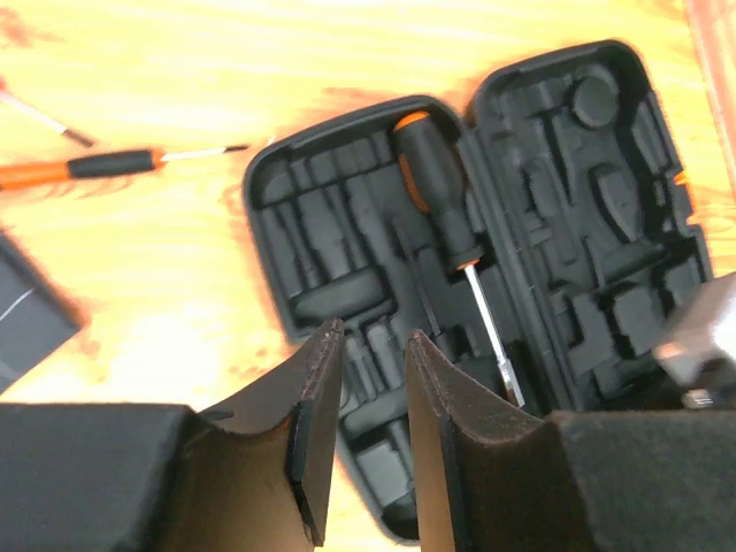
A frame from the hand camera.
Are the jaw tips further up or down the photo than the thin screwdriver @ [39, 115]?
down

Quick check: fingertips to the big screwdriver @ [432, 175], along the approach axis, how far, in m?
0.137 m

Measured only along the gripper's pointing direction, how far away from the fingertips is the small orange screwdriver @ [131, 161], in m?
0.121 m

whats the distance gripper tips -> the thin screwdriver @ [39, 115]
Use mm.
229 mm

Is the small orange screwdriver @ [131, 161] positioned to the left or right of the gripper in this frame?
left

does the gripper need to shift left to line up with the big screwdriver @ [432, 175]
no

